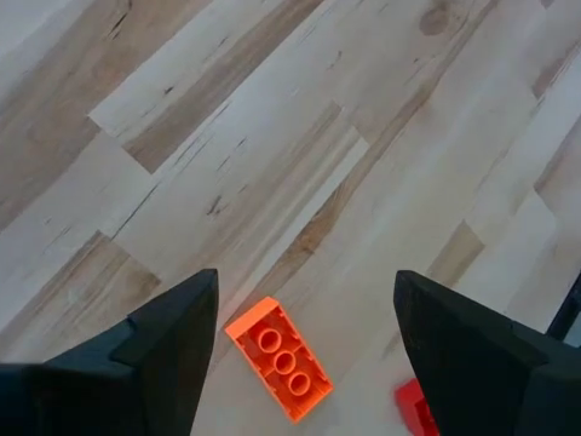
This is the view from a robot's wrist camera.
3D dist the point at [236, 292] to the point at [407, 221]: 13.1 centimetres.
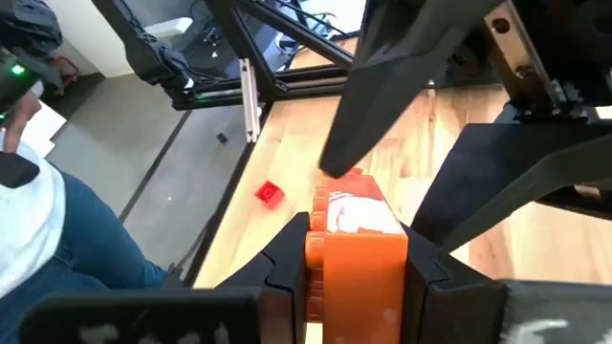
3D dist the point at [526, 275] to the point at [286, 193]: 32.4 centimetres.
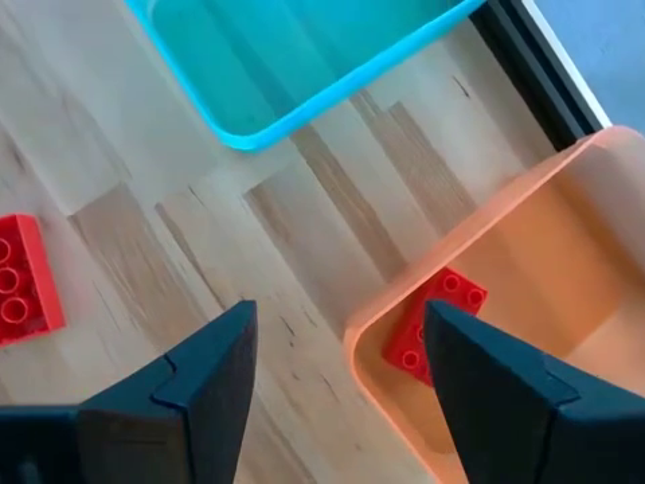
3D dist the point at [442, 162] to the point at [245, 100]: 12.8 centimetres.
